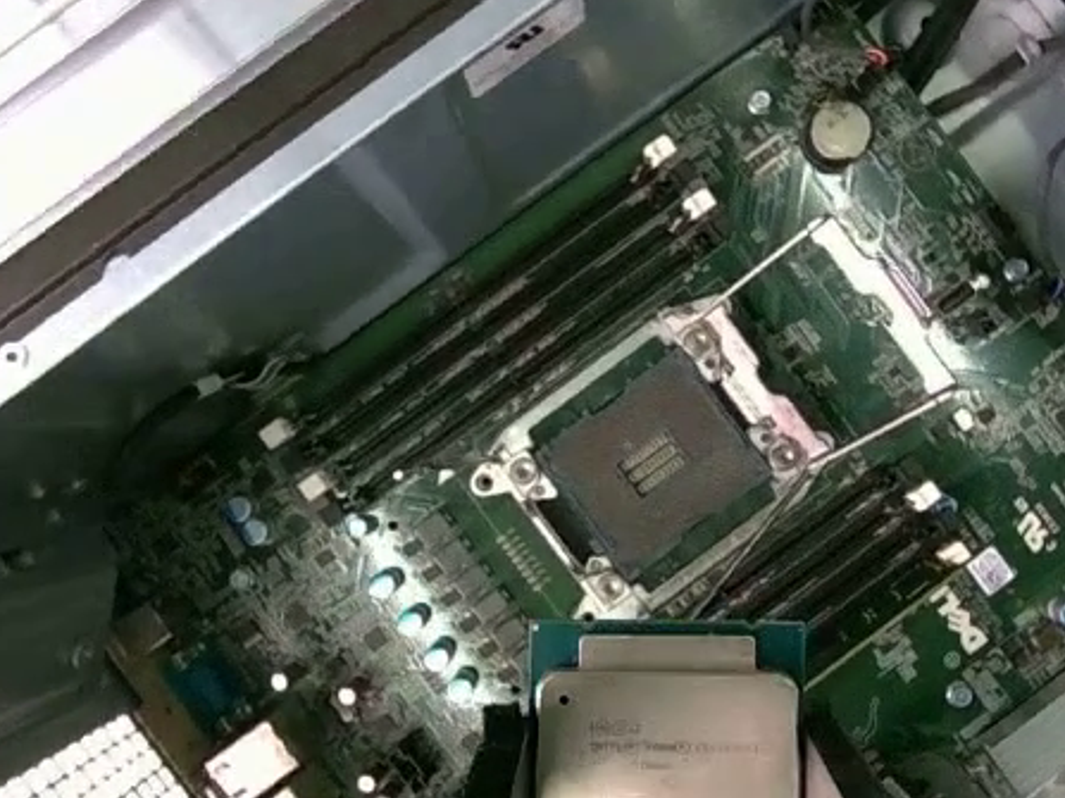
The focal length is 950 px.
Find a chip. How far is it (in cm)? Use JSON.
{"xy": [661, 460], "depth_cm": 30.4}
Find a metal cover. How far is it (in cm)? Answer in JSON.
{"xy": [668, 770], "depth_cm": 14.7}
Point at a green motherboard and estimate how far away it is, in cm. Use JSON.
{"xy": [742, 379], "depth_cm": 29.8}
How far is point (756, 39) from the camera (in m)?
0.307
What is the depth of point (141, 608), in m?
0.280
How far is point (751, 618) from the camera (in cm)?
30.3
